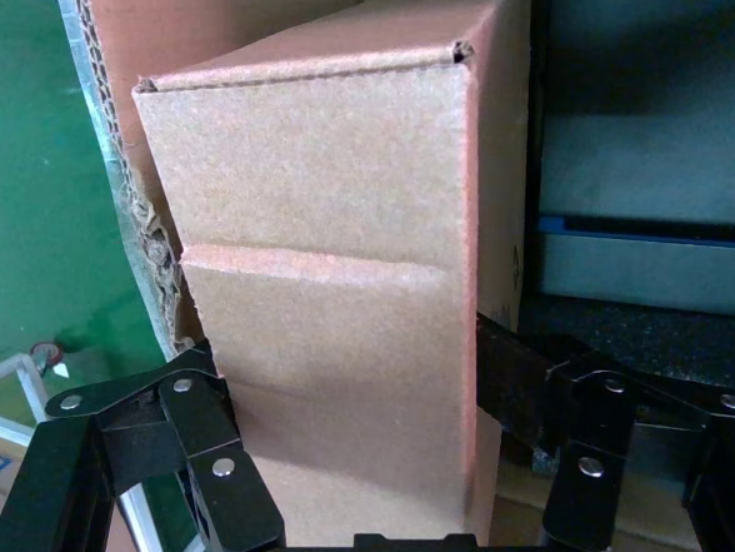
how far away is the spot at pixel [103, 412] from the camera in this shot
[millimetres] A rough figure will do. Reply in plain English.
From the lens, the spot at pixel [103, 412] is about 109 mm away.
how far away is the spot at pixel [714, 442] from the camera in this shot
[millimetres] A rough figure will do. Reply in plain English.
From the lens, the spot at pixel [714, 442] is about 105 mm away.
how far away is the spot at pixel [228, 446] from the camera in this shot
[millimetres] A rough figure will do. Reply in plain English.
From the lens, the spot at pixel [228, 446] is about 98 mm away.
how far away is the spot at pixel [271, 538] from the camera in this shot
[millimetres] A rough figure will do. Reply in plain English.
From the lens, the spot at pixel [271, 538] is about 78 mm away.
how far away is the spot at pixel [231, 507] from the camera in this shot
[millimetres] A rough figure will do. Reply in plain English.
From the lens, the spot at pixel [231, 507] is about 84 mm away.
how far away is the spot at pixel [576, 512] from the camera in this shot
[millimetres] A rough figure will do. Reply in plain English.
From the lens, the spot at pixel [576, 512] is about 84 mm away.
